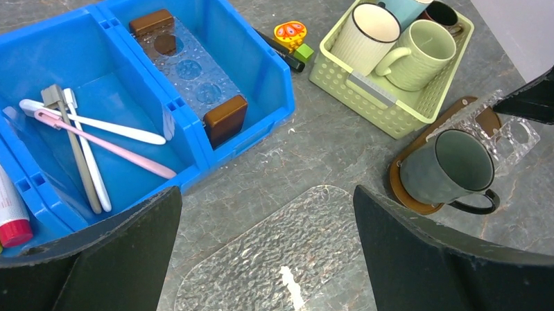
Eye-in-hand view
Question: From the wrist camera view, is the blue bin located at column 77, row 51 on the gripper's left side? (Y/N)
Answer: Y

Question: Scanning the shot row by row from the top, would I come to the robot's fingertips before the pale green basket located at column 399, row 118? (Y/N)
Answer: N

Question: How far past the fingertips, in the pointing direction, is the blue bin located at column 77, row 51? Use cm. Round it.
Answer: 27

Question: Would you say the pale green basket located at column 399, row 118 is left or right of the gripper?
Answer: right

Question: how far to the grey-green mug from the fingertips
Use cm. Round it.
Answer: 33

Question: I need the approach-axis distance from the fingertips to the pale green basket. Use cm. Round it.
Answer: 26

